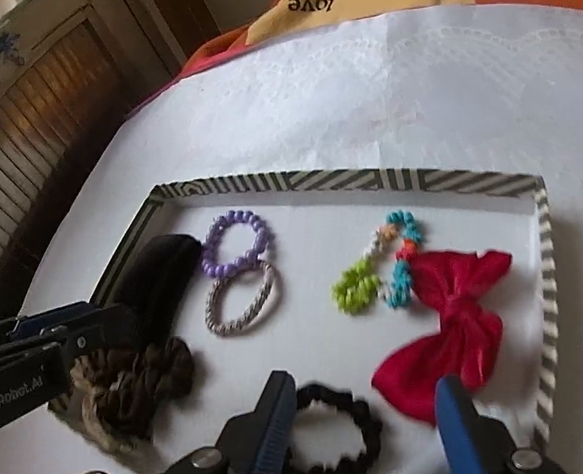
Operator: From the camera's point of view, is the point at column 275, row 53 or the point at column 275, row 210 farther away? Reply in plain English.
Robot: As for the point at column 275, row 210 and the point at column 275, row 53, the farther away is the point at column 275, row 53.
Operator: From the camera's point of view, is the point at column 306, row 137 or the point at column 123, row 451 farther away? Reply in plain English.
Robot: As for the point at column 123, row 451 and the point at column 306, row 137, the farther away is the point at column 306, row 137.
Operator: From the camera's point of view, is the point at column 576, row 242 or the point at column 230, row 265 farther away? Reply in plain English.
Robot: As for the point at column 230, row 265 and the point at column 576, row 242, the farther away is the point at column 230, row 265.
Operator: does the point at column 289, row 294 sit further than 50cm away from the lens
Yes or no?
Robot: No.
Operator: What's the distance between the point at column 289, row 294 and the point at column 306, row 137? Give it in cm. Reply in plain English.
Robot: Between the point at column 289, row 294 and the point at column 306, row 137, the distance is 15.0cm.
